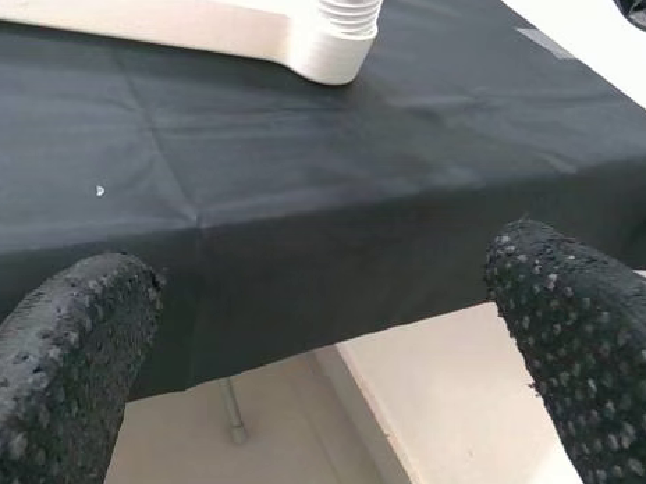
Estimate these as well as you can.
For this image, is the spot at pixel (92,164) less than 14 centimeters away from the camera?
no

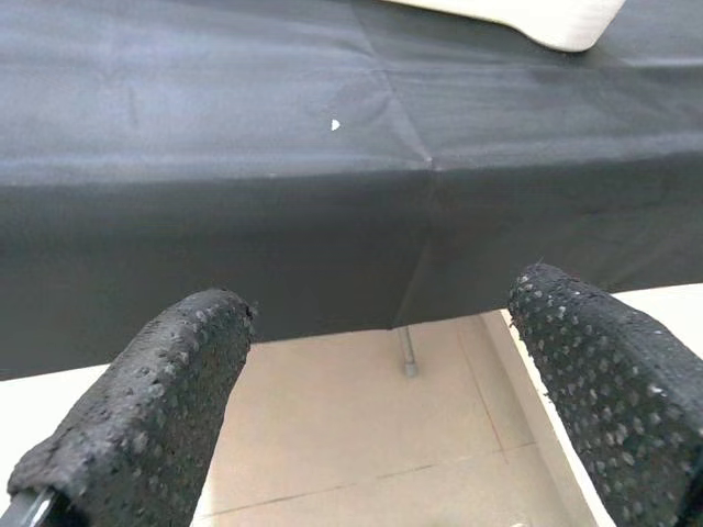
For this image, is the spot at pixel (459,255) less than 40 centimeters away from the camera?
yes

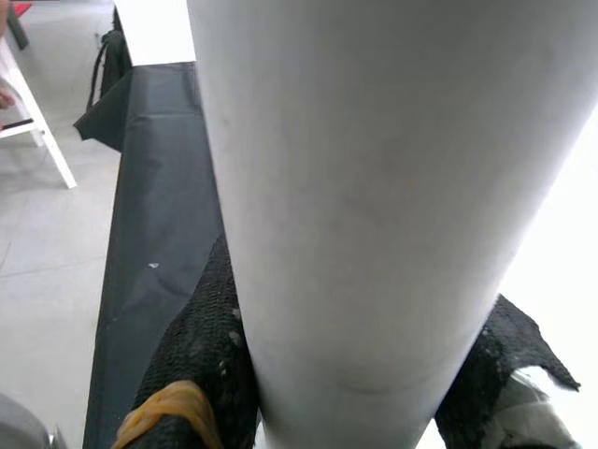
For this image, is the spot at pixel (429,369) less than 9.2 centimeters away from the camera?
yes

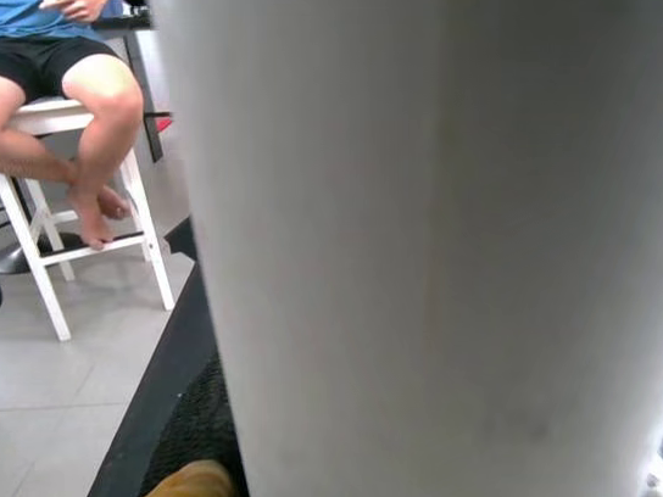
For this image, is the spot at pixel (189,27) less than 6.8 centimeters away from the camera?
yes

